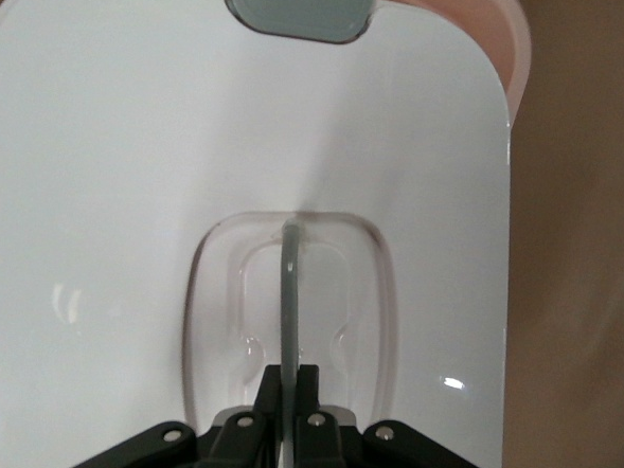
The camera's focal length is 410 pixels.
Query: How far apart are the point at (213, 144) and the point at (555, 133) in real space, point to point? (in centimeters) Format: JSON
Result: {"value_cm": 39.5}
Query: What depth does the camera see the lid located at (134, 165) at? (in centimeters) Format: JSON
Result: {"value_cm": 19.0}
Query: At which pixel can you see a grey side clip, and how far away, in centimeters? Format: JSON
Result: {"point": [299, 6], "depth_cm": 19.5}
